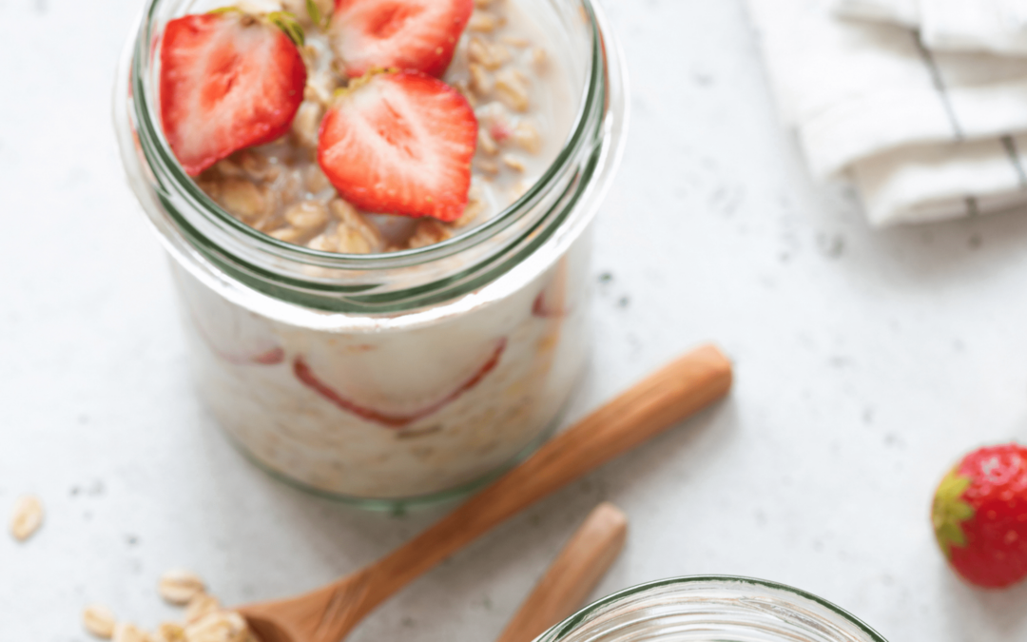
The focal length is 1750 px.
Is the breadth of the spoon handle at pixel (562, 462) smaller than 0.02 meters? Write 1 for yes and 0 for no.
1
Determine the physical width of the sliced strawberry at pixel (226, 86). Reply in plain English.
A gripper closing on the sliced strawberry at pixel (226, 86) needs an opening of about 2.7 centimeters.
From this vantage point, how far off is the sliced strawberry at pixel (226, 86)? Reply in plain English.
The camera sees the sliced strawberry at pixel (226, 86) at a depth of 29.1 centimeters.
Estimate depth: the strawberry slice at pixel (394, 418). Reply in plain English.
Relative to the camera, the strawberry slice at pixel (394, 418) sits at a depth of 31.1 centimeters.
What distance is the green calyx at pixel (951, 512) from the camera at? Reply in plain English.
Along the camera's viewing axis, the green calyx at pixel (951, 512) is 33.9 centimeters out.
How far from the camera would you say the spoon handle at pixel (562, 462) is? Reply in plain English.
From the viewpoint of this photo, the spoon handle at pixel (562, 462) is 34.6 centimeters away.
